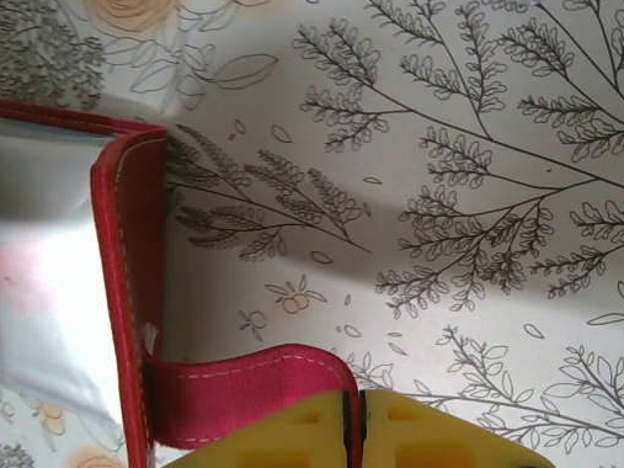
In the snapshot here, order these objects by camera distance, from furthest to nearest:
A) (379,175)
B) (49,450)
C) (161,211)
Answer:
(49,450), (161,211), (379,175)

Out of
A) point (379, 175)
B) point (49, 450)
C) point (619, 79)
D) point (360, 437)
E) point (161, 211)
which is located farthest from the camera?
point (49, 450)

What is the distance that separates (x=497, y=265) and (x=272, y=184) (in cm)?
6.7

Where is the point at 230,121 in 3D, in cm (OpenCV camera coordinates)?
(-2.4, -3.3, 14.2)

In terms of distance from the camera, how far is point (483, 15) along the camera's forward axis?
0.366 feet

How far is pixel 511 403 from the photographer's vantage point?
0.422 ft

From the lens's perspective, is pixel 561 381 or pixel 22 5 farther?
pixel 22 5

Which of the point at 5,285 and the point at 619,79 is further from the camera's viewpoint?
the point at 5,285

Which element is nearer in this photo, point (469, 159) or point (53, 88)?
point (469, 159)

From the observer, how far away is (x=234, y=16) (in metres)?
0.135

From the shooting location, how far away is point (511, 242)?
0.120 m

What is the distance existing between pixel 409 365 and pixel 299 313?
36mm

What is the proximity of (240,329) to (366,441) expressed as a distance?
92 mm

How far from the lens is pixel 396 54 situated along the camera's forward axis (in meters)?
0.121

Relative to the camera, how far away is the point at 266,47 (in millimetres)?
133

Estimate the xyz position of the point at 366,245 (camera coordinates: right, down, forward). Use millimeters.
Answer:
(15, 3, 135)

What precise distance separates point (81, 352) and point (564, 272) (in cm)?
14.3

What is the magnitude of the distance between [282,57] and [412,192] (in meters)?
0.052

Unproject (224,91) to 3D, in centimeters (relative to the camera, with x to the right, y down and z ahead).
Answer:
(-2.5, -4.1, 14.1)

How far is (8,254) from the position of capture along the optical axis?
152 millimetres

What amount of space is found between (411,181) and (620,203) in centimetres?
5.1

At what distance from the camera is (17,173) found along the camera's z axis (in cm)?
14.5

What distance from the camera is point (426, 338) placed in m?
0.134
